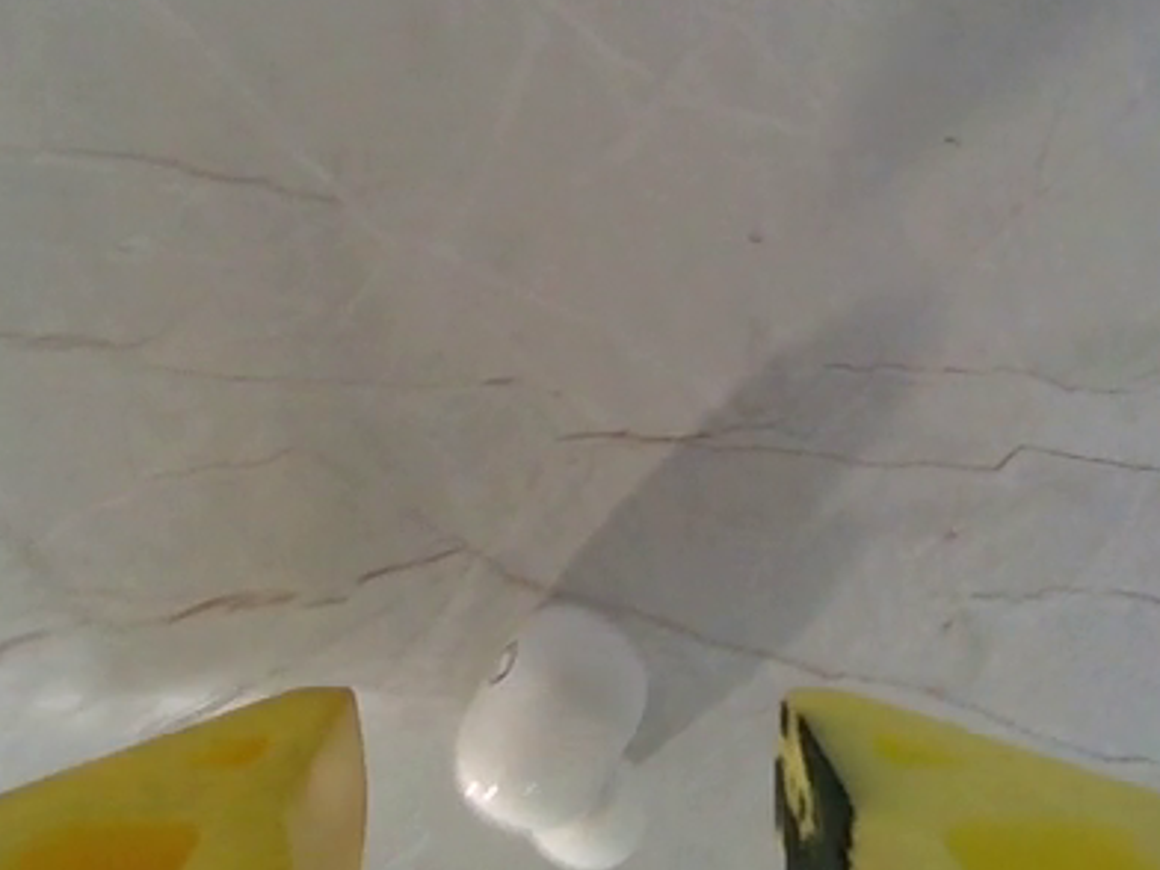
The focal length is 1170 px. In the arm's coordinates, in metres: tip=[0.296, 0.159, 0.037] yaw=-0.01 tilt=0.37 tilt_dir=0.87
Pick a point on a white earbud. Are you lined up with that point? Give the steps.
White earbud: at (543, 767)
Spot straight below the gripper: (506, 617)
Gap right in the image ≈ 0.003 m
Gap up in the image ≈ -0.017 m
Image right, in the arm's axes = (cos(yaw), sin(yaw)) = (cos(-0.01), sin(-0.01)) = (1.000, -0.010)
Image up, in the arm's axes = (-sin(yaw), cos(yaw)) = (0.010, 1.000)
Move = gap right × image right + gap up × image up = 0.003 × (1.000, -0.010) + (-0.017) × (0.010, 1.000) = (0.003, -0.017) m
New position = tip + move = (0.296, 0.159) + (0.003, -0.017) = (0.299, 0.142) m
Length of the move = √(0.003² + (-0.017)²) = 0.017 m
Lined up (within 0.02 m)? 0.017 < 0.02, so yes
